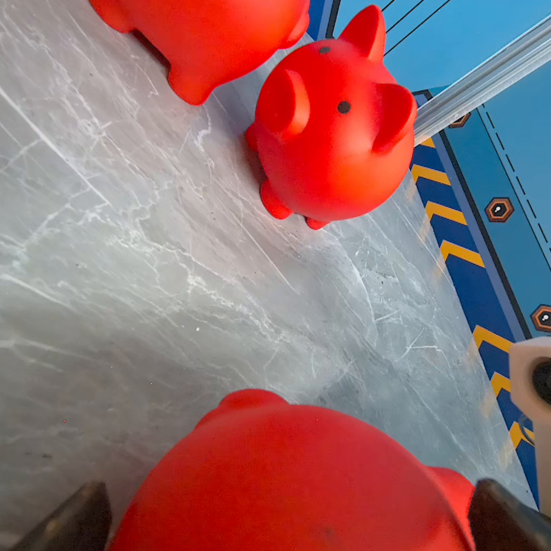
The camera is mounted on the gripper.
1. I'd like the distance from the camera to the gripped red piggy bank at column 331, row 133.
Somewhere near 0.206 meters.
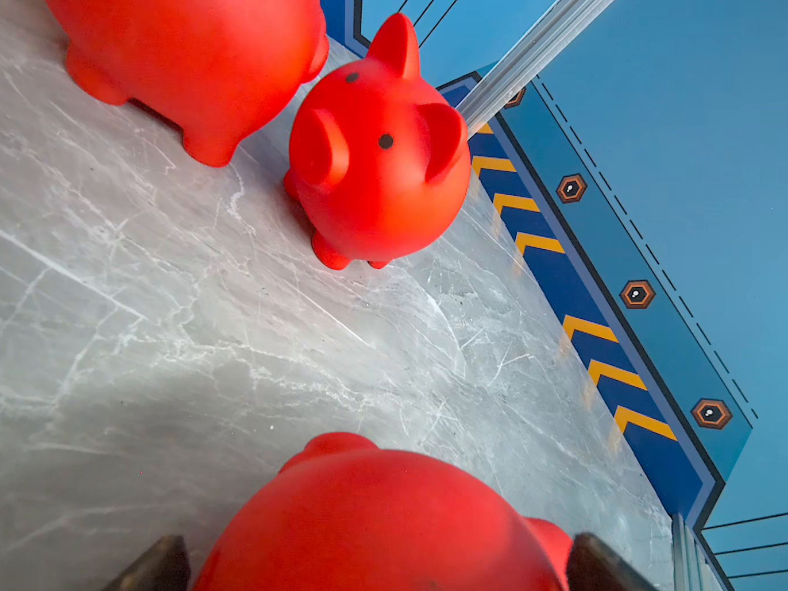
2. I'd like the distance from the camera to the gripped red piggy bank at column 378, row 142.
Somewhere near 0.181 meters.
